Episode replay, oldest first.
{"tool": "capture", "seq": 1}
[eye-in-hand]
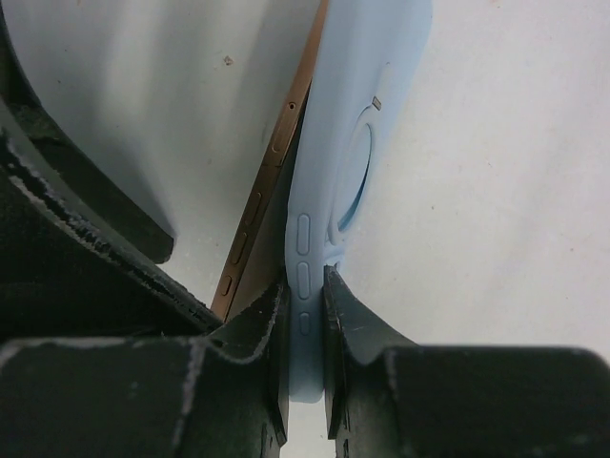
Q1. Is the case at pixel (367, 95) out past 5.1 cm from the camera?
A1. Yes.

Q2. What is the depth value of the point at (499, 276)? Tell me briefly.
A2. 20.6 cm, roughly.

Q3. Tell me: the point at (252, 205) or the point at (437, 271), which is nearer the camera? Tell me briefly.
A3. Should be the point at (252, 205).

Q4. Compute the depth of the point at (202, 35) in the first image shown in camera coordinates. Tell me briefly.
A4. Somewhere near 16.0 cm.

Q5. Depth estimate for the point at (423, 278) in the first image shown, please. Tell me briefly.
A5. About 20.0 cm.

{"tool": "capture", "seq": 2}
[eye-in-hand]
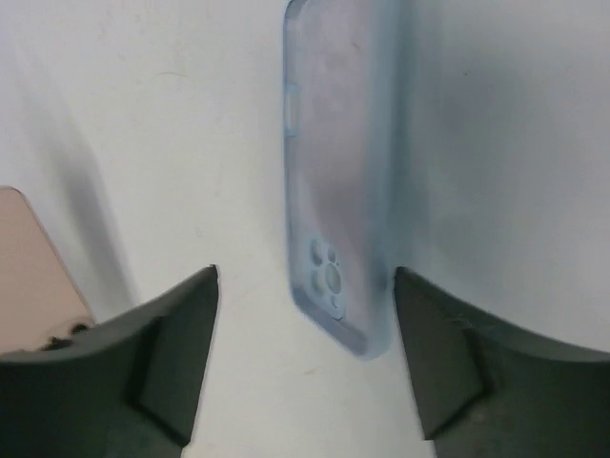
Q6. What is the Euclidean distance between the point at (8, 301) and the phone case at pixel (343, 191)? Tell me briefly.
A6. They're about 26.5 cm apart.

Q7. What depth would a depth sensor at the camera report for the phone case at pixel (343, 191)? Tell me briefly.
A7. Maybe 17.6 cm.

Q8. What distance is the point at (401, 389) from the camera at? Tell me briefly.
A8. Depth: 19.2 cm.

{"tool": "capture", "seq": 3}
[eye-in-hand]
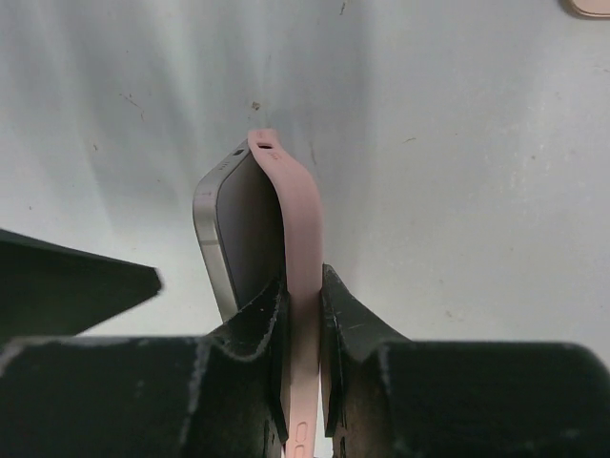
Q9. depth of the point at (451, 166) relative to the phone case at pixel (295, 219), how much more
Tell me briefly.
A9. by 6.6 cm

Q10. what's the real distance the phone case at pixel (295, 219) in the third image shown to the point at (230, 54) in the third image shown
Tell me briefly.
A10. Looks like 11.2 cm.

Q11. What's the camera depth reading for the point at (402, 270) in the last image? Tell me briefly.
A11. Maybe 19.3 cm.

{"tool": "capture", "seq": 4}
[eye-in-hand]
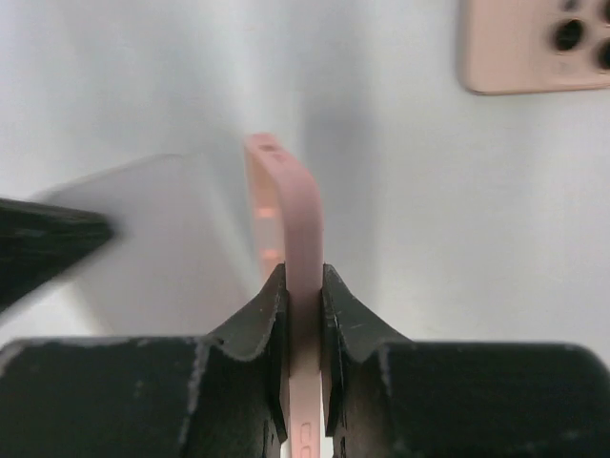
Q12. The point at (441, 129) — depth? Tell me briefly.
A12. Somewhere near 20.4 cm.

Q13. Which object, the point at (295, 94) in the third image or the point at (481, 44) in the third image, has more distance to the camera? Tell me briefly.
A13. My answer is the point at (295, 94) in the third image.

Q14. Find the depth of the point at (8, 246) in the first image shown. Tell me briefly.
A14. Somewhere near 6.0 cm.

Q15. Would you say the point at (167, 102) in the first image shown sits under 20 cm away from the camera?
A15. Yes.

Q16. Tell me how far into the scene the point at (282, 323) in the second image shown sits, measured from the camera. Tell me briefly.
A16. It's roughly 23.2 cm from the lens.

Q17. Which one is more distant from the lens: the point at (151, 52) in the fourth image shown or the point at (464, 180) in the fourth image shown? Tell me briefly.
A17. The point at (151, 52) in the fourth image shown, it's more distant.

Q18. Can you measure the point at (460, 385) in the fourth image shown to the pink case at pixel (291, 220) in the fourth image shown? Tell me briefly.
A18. It comes to 7.5 cm.

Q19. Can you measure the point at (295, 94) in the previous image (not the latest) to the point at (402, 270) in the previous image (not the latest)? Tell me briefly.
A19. About 10.2 cm, straight-line.

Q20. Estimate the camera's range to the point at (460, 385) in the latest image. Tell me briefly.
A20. It's roughly 3.3 cm from the lens.

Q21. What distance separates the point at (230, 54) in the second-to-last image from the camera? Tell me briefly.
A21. Its depth is about 17.3 cm.

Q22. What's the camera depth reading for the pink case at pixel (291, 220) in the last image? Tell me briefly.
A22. Somewhere near 10.4 cm.

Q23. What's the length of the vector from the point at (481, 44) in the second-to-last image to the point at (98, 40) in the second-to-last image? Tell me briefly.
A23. 18.1 cm

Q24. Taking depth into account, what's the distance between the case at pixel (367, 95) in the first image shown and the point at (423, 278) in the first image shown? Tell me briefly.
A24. ~11.5 cm

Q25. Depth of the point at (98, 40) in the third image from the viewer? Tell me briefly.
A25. About 18.6 cm from the camera.

